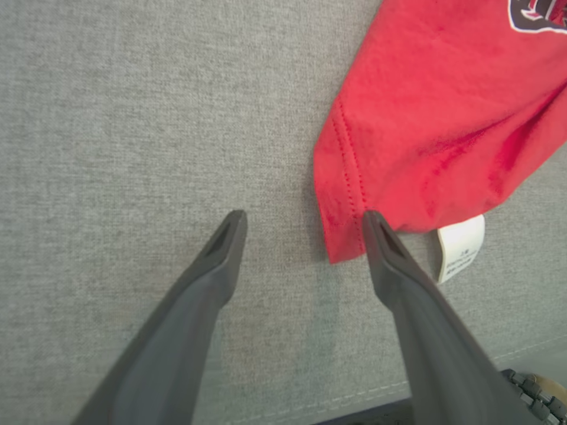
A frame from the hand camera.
- What's the depth of the point at [101, 131] in this frame? No need to be exact. Reply in plain English.
- Looking through the camera, the point at [101, 131] is about 107 mm away.
- What's the depth of the point at [136, 16] in this frame? No need to be exact. Reply in plain English.
- Looking through the camera, the point at [136, 16] is about 117 mm away.
- What's the depth of the point at [464, 18] in this frame? No need to be exact. Reply in plain English.
- Looking through the camera, the point at [464, 18] is about 139 mm away.
- What's the depth of the point at [159, 104] in this frame? No need to be exact. Reply in plain English.
- Looking through the camera, the point at [159, 104] is about 114 mm away.
- What's the depth of the point at [503, 40] in this frame? No need to be exact. Reply in plain English.
- Looking through the camera, the point at [503, 40] is about 151 mm away.
- What's the depth of the point at [228, 35] in this frame? No need to be exact. Reply in plain English.
- Looking through the camera, the point at [228, 35] is about 127 mm away.
